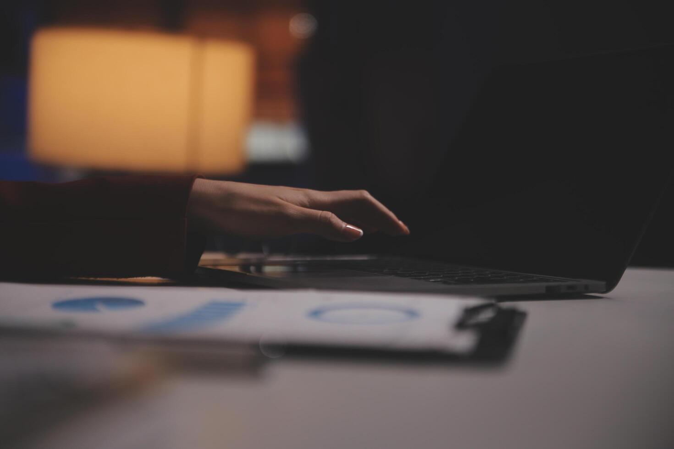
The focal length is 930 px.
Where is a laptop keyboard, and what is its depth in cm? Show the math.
Pixel: (450, 275)
Edge pixels: (344, 266), (569, 281)
Apparent span = sqrt((569 - 344)^2 + (281 - 266)^2) = 225 px
Real span ≈ 14.9 cm
Distance from the camera = focal length * real span / apparent span = 930 * 14.9 / 225 = 61.6 cm
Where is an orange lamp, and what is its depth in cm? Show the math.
Pixel: (140, 101)
Edge pixels: (30, 93), (251, 109)
Apparent span = sqrt((251 - 30)^2 + (109 - 93)^2) = 222 px
Real span ≈ 28.3 cm
Distance from the camera = focal length * real span / apparent span = 930 * 28.3 / 222 = 118.6 cm
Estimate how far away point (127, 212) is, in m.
0.611
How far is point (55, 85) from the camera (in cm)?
116.2
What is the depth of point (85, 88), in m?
1.151
